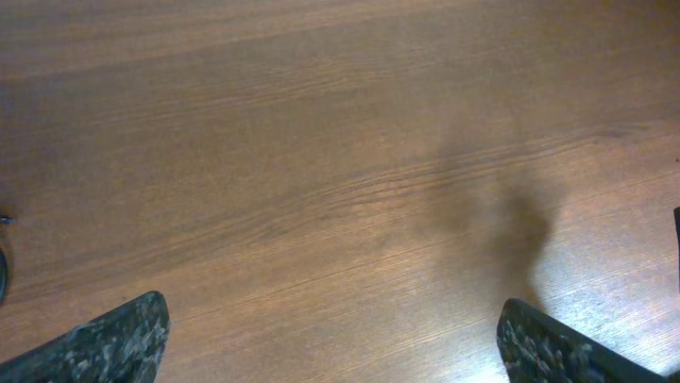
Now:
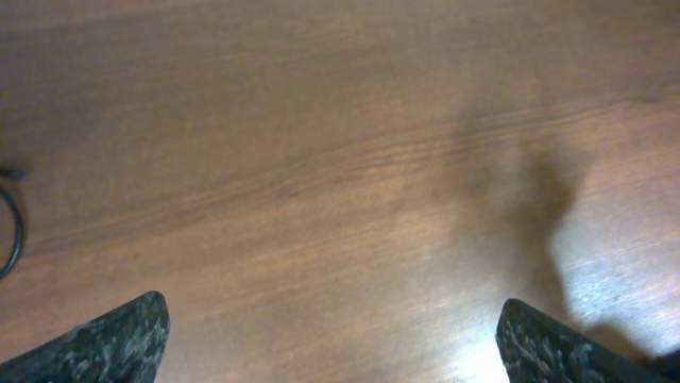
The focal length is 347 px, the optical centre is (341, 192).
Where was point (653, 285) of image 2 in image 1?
[634, 312]
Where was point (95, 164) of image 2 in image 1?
[84, 207]
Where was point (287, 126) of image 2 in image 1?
[275, 166]
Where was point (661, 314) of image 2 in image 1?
[644, 342]
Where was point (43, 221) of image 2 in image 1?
[28, 266]
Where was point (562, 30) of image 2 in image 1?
[531, 71]
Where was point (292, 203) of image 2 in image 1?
[280, 241]
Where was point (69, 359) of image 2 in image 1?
on the gripper
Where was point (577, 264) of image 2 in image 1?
[559, 294]
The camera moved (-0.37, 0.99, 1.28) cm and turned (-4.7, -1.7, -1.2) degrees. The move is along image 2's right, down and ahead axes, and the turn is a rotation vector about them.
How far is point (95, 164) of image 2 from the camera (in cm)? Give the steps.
Match in image 1: (84, 207)
Lens distortion: small
With the camera's turn undone = (84, 207) rotated by (4.7, 1.7, 1.2) degrees = (100, 173)
Shift in y = 173 - 164 = 9 px, too small to triangulate
Estimated depth ≈ 38.5 cm
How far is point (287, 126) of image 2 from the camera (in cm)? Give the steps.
Match in image 1: (275, 166)
Lens distortion: small
With the camera's turn undone = (275, 166) rotated by (4.7, 1.7, 1.2) degrees = (286, 136)
Shift in y = 136 - 126 = 10 px
Pixels from centre = 136 - 192 = -56 px
Depth = (focal length * move down - pixels from centre * move ahead) / shift = (347 * 0.99 - (-56) * 1.28) / 10 = (343.53 - (-71.68)) / 10 = 415.21 / 10 = 41.5 cm
